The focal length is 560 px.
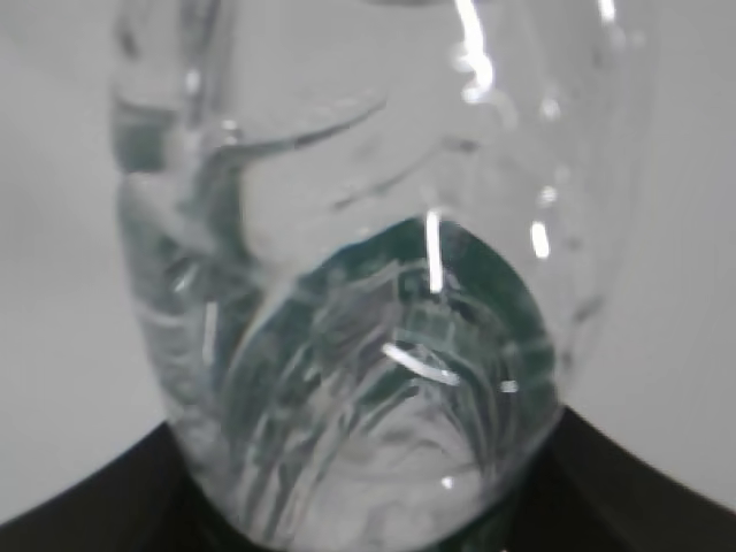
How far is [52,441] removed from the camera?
372 millimetres

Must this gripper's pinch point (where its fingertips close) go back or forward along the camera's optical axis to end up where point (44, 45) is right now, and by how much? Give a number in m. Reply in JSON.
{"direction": "forward", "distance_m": 0.168}

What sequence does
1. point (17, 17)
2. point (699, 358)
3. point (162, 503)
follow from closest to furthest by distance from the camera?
point (162, 503), point (17, 17), point (699, 358)

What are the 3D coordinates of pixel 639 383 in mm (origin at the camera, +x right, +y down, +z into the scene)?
(170, 81, 360)

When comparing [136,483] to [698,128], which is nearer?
[136,483]

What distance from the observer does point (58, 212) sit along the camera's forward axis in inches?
12.76

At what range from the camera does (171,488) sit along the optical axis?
7.1 centimetres

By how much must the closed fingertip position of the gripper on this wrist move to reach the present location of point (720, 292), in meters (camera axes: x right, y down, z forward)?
(0.212, -0.003, 0.222)

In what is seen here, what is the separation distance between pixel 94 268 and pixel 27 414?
0.322 feet

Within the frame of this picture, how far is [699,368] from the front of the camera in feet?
1.154

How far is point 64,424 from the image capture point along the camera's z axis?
37.6cm

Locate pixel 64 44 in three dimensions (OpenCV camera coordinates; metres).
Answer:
(-0.160, -0.111, 0.298)

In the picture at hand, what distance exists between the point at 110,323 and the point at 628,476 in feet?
1.207

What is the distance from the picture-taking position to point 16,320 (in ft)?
1.080

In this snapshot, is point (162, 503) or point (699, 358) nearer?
point (162, 503)

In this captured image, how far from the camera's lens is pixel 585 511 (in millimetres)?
69

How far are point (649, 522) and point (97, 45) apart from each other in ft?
1.109

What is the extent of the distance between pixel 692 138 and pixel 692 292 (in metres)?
0.092

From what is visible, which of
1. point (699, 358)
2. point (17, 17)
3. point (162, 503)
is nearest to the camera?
point (162, 503)

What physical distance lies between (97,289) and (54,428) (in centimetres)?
9.7

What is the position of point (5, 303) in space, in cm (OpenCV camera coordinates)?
(-20.5, 2.7, 31.9)

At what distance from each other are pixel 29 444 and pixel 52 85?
0.726ft

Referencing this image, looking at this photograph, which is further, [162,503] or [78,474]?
[78,474]

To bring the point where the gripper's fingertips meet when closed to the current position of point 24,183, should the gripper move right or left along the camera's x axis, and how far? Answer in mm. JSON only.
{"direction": "left", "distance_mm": 184}

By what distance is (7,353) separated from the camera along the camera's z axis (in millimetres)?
331

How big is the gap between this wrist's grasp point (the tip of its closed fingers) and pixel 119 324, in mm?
313

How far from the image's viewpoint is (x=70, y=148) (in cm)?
31.8
